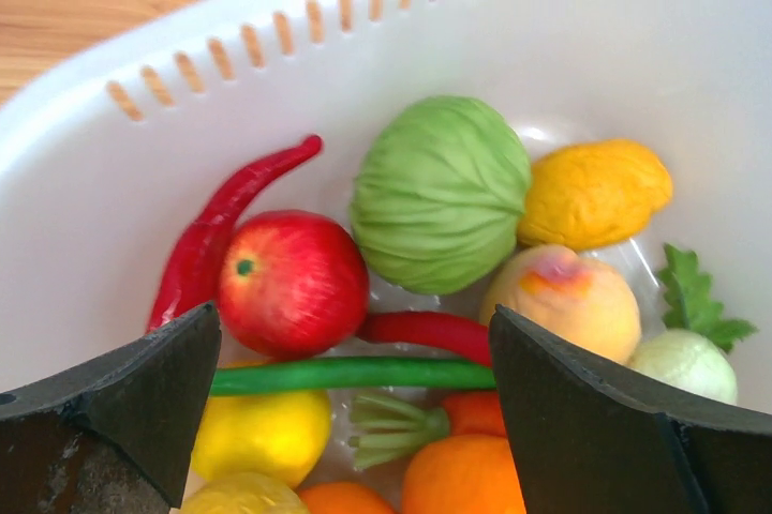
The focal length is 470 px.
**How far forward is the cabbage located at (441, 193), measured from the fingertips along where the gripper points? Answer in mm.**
Around 66 millimeters to go.

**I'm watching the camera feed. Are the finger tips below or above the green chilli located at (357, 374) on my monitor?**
In the picture, the finger tips are above the green chilli located at (357, 374).

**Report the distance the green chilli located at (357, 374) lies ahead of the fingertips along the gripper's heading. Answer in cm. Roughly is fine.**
2 centimeters ahead.

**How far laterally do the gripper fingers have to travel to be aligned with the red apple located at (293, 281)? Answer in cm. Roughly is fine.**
3 centimeters to the left, approximately.

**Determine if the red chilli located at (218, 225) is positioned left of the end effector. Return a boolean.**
true

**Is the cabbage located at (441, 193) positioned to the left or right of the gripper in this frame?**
Right, that's it.

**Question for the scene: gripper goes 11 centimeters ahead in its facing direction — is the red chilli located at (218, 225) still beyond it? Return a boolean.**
false

